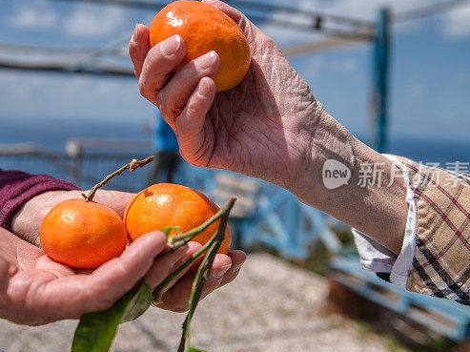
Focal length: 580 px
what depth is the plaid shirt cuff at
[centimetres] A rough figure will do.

Approximately 43 centimetres.

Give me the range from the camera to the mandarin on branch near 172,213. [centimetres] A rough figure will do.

Approximately 38 centimetres.

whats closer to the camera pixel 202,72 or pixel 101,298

Pixel 101,298.

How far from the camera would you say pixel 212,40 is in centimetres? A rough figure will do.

Approximately 39 centimetres.

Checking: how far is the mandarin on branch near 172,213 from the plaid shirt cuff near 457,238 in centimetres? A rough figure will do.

Approximately 22 centimetres.

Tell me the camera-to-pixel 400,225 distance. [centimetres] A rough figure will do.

Approximately 44 centimetres.

